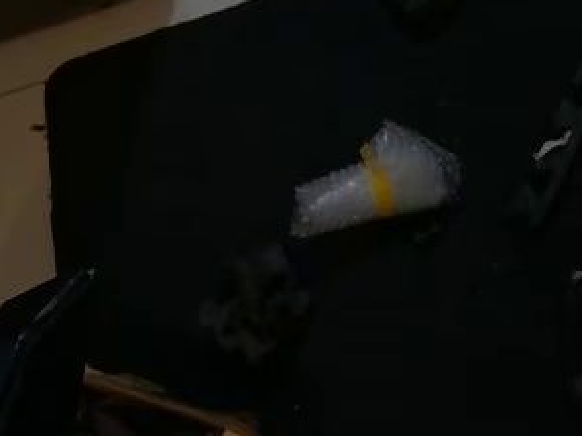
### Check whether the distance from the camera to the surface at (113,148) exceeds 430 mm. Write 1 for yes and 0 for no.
1

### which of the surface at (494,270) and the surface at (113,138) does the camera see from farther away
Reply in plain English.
The surface at (113,138), by depth.

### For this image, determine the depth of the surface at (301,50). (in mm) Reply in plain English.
721 mm or so.

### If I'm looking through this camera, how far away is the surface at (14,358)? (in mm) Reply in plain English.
Approximately 79 mm.

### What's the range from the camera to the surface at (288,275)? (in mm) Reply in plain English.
Maybe 596 mm.

